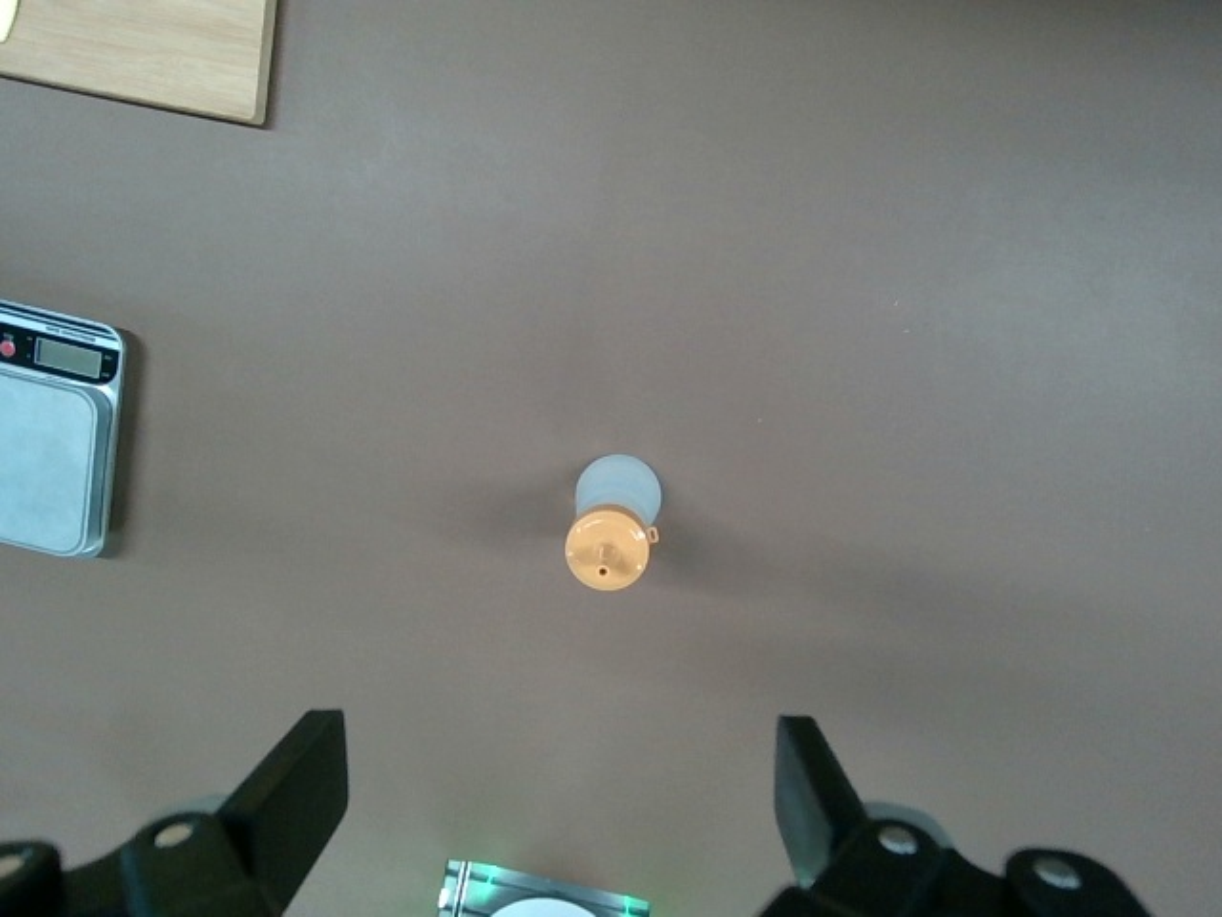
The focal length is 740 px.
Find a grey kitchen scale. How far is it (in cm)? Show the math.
Pixel: (62, 362)
Endpoints: (63, 316), (63, 554)
Span in the image = 554 - 316 = 238 px
Actual span ~ 19.8 cm
Depth = focal length * actual span / span in the image = 740 * 19.8 / 238 = 61.6 cm
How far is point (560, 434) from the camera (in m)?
0.61
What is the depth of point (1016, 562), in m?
0.61
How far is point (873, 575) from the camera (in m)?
0.62
